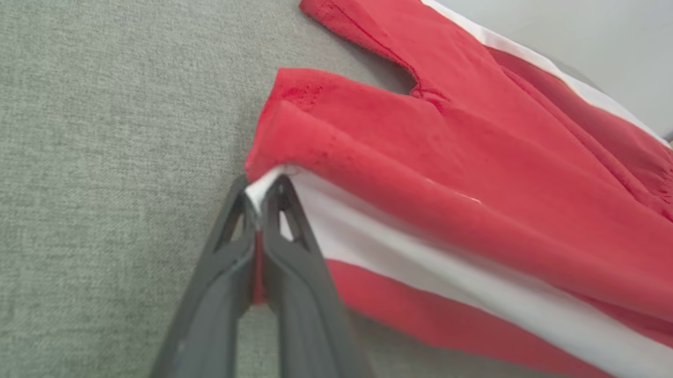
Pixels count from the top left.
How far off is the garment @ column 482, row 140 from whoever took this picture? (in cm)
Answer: 24.2 cm
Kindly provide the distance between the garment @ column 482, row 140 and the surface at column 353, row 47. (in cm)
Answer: 9.9 cm
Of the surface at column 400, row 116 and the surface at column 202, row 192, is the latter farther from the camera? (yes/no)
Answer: no
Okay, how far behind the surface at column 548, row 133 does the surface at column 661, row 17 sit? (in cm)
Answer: 55.0 cm
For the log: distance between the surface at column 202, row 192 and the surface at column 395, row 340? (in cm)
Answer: 8.6 cm
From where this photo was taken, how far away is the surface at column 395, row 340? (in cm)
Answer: 15.8 cm
